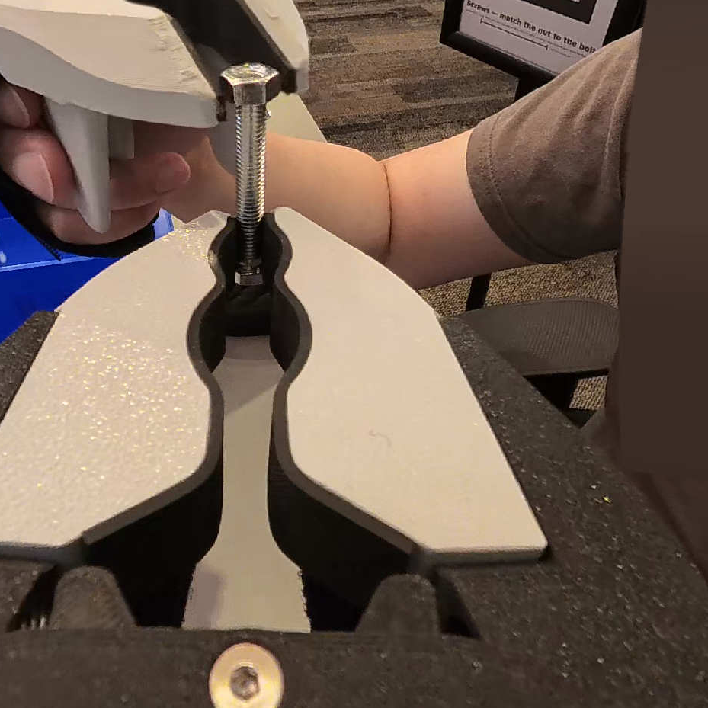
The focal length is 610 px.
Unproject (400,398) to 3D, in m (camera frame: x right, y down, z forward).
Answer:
(0.005, 0.005, 0.086)

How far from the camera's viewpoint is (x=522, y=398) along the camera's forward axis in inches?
3.51

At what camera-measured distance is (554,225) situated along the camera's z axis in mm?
378

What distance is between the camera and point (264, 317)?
449 mm

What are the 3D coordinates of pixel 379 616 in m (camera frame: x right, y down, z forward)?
(0.002, 0.023, 0.063)

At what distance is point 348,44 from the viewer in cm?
253.6

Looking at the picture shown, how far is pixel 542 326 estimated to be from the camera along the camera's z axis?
0.653 meters

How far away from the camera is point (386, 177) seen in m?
0.413

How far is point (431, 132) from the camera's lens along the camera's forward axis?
207.9 cm

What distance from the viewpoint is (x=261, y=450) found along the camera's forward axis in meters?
0.399

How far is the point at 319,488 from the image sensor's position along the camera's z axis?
0.241 feet
